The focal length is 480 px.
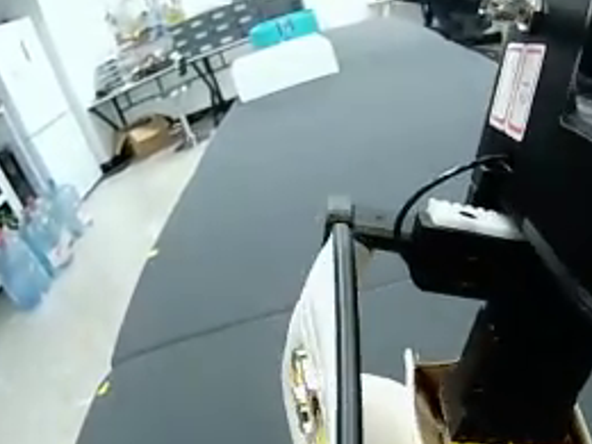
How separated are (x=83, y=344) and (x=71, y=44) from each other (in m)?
4.013

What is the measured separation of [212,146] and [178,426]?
847 millimetres

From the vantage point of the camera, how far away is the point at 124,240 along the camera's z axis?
3.235 meters

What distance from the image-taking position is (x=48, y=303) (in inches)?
111.85

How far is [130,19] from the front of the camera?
16.341 ft

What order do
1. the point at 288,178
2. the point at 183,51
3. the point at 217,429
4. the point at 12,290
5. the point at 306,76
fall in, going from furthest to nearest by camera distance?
the point at 183,51 > the point at 12,290 > the point at 306,76 > the point at 288,178 > the point at 217,429

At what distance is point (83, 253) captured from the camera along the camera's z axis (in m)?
3.342

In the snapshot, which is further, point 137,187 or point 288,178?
point 137,187

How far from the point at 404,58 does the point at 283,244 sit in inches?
39.12

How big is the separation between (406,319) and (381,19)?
2.469m

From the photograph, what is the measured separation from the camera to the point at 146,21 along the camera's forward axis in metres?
5.006

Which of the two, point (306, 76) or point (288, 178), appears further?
point (306, 76)

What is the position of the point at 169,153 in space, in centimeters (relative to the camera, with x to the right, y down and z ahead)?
(-130.6, -74.5, 489.2)

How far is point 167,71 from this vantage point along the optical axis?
16.408 feet

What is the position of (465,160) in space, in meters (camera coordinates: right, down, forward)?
(0.231, -0.092, 0.641)

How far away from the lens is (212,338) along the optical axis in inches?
18.91

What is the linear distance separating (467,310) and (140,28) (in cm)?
554.4

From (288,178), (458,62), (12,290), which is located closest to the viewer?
(288,178)

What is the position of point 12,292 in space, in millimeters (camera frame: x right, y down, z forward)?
(-1910, 361, 2819)

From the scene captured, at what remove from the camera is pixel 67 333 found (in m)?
2.403

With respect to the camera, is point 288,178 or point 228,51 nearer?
point 288,178

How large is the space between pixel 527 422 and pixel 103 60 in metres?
5.868

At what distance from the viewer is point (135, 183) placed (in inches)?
172.47
